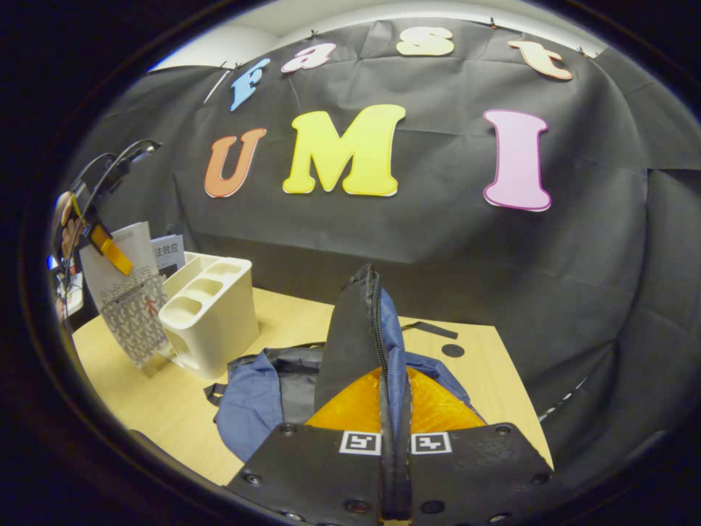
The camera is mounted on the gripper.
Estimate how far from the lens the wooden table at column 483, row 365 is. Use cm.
42.0 centimeters.
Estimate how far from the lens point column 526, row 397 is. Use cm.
29.0 centimeters.
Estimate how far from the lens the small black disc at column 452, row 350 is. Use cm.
49.1 centimeters.
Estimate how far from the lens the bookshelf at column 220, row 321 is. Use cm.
36.7 centimeters.
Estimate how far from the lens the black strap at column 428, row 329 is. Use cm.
58.1 centimeters.
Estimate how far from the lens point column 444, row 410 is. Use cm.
7.9 centimeters.
